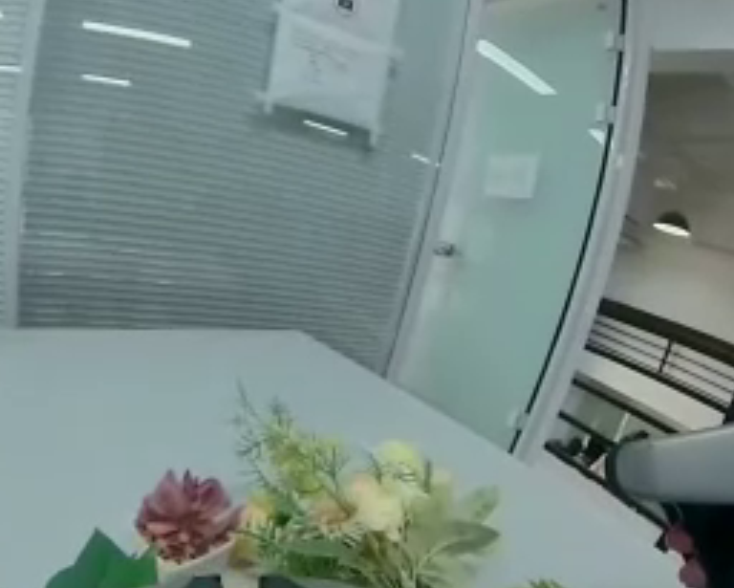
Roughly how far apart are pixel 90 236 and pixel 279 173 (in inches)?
18.65

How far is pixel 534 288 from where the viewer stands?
195.1cm

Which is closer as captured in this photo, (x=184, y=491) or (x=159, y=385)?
(x=184, y=491)

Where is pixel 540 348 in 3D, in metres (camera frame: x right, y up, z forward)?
(0.765, -0.222, 1.929)

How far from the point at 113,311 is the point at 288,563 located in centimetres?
85.3

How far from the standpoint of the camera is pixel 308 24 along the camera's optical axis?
1002 mm

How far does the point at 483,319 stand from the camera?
6.734ft

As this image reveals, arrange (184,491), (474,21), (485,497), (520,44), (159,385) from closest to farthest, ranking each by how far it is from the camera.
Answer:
(184,491), (485,497), (159,385), (474,21), (520,44)

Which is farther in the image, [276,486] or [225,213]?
[225,213]

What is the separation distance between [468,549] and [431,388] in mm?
1902

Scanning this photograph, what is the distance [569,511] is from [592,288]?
5.188 feet

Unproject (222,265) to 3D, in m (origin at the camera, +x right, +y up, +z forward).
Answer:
(-0.345, 0.076, 1.016)

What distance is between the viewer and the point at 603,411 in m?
2.058

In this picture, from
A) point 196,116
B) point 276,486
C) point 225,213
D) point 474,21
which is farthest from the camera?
point 474,21

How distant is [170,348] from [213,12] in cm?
77.5

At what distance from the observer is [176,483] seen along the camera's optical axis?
0.708ft

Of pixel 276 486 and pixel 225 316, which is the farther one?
pixel 225 316

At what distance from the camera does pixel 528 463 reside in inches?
75.64

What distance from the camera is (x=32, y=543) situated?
202 millimetres

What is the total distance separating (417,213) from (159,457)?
1.083 metres

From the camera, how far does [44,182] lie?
747mm

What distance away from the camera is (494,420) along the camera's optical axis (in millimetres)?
1998

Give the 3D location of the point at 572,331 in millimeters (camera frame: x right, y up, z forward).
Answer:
(878, -139, 1872)
